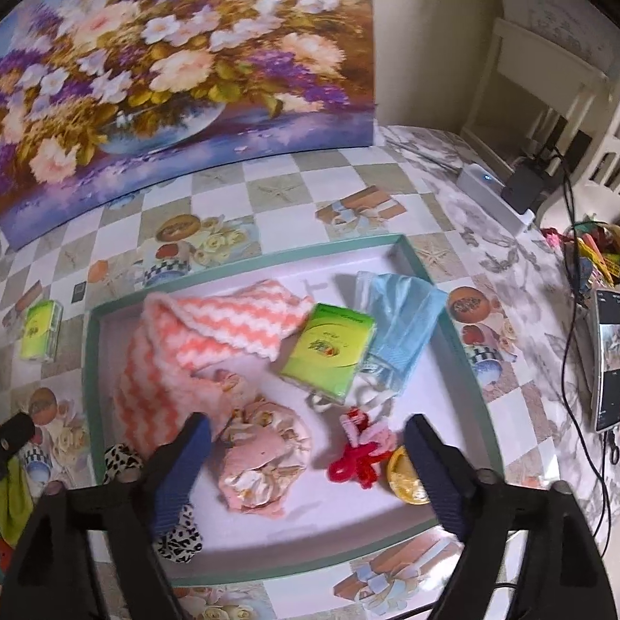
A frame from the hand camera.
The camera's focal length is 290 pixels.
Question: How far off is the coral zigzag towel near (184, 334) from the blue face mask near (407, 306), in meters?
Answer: Straight line: 0.163 meters.

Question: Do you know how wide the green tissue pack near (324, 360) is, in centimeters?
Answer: Roughly 4.8 centimeters.

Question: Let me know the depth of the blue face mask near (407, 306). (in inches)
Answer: 8.6 inches from the camera.

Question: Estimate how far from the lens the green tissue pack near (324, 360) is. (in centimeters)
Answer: Depth: 20.1 centimeters.

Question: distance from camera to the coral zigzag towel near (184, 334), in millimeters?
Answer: Its depth is about 173 millimeters.

